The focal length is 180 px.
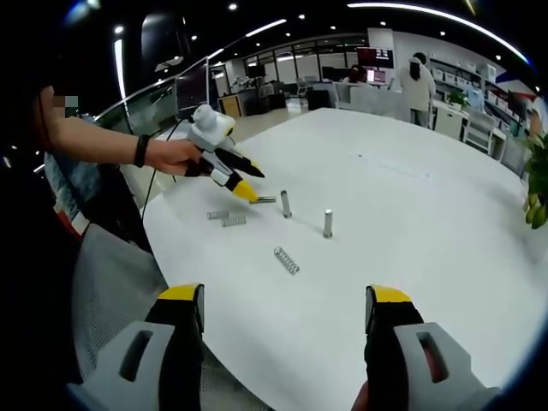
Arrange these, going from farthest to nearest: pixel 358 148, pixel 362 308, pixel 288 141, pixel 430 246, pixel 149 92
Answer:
1. pixel 149 92
2. pixel 288 141
3. pixel 358 148
4. pixel 430 246
5. pixel 362 308

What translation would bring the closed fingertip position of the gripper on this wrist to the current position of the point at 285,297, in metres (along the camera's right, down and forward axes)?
(0.003, 0.061, 0.107)

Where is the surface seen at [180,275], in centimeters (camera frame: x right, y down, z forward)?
(-18.4, 12.1, 28.0)

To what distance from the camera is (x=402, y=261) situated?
0.23 metres

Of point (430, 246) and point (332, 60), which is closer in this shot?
point (430, 246)

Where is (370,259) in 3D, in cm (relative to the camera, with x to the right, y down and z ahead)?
(14.0, 7.8, 25.2)

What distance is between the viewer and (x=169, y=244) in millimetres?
343

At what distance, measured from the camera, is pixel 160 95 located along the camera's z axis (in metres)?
4.12

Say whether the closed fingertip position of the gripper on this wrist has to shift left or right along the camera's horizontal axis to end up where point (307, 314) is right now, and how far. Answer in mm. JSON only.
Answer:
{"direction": "right", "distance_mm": 32}

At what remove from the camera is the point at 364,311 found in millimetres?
194

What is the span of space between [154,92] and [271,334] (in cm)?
687.4

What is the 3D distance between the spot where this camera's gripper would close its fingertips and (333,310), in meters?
0.13

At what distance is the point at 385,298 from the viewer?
8.3 cm

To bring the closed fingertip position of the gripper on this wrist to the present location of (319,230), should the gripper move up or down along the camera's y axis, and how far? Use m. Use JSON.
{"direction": "up", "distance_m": 0.024}

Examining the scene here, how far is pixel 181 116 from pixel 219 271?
0.71 meters

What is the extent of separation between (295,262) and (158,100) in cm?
669.3

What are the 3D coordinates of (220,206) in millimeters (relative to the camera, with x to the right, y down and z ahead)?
(-142, -6, 412)

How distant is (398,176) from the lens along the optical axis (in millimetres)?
393

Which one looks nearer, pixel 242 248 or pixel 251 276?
pixel 251 276

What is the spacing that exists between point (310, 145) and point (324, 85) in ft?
15.39

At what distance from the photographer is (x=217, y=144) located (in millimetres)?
297

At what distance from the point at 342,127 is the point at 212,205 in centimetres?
62.9

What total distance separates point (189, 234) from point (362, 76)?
2348mm

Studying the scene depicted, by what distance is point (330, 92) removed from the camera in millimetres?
3811

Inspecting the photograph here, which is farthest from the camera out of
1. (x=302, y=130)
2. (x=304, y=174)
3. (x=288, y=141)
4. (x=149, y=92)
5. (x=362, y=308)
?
(x=149, y=92)

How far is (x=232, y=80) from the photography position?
4856 mm

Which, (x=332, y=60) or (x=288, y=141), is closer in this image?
(x=288, y=141)
